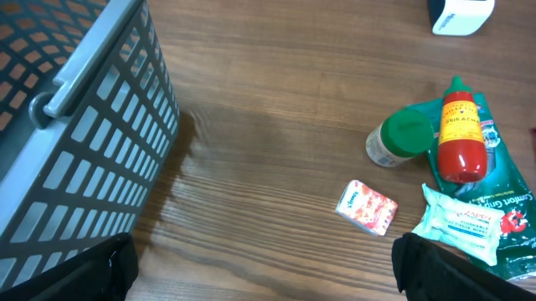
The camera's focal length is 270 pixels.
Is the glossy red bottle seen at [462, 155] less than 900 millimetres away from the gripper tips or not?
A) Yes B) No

A

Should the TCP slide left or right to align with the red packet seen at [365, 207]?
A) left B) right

B

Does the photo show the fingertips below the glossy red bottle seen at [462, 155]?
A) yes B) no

A

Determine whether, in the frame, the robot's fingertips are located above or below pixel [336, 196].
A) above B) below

B

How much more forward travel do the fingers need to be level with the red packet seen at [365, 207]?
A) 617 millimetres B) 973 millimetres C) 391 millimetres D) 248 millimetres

D

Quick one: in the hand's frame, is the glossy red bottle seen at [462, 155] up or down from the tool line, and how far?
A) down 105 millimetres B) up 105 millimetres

A

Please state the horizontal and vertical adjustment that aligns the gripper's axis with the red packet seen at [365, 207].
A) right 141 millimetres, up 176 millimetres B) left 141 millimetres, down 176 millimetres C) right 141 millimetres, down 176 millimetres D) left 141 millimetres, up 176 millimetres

C

